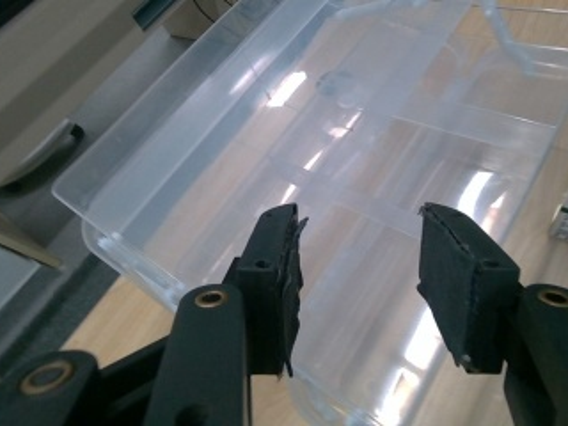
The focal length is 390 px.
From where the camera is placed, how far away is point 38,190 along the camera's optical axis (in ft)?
5.462

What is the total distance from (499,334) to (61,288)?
59.05 inches

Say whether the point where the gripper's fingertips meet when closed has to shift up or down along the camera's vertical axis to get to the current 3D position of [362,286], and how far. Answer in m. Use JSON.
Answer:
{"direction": "down", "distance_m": 0.057}

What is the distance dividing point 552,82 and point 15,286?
4.901 feet

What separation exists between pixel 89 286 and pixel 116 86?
1019mm

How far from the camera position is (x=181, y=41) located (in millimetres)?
1882

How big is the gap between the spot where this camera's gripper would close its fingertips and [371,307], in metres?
0.227

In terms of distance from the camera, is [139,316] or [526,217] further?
[139,316]

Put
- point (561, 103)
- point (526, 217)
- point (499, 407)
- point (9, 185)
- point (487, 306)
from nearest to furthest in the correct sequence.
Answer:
point (487, 306) < point (499, 407) < point (526, 217) < point (561, 103) < point (9, 185)

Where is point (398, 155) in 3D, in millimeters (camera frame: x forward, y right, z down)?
(395, 120, -61)

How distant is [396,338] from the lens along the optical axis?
300 millimetres

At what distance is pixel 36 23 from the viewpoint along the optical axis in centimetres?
112.8

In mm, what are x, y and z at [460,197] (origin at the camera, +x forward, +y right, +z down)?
(348, 166, -14)

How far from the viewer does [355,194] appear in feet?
1.259

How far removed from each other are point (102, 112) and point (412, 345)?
1.835m

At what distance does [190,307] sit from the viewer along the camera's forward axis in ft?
0.228

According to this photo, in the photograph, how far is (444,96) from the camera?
16.42 inches

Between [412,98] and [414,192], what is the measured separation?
12.8 cm

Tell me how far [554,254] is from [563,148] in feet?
0.371

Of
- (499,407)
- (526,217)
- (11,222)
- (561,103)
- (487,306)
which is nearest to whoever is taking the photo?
(487,306)

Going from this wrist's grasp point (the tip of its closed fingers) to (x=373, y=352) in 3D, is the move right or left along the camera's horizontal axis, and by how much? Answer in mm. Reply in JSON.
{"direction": "right", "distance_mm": 51}

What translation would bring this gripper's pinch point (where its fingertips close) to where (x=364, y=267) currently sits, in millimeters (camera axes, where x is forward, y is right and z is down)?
(229, 52, 41)

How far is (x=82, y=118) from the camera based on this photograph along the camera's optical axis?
1821 millimetres

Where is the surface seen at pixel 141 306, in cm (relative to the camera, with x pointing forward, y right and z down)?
(42.4, -15.0, 9.9)

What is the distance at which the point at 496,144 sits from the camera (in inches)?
14.35

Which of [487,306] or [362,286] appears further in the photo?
[362,286]

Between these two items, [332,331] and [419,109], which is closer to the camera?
[332,331]
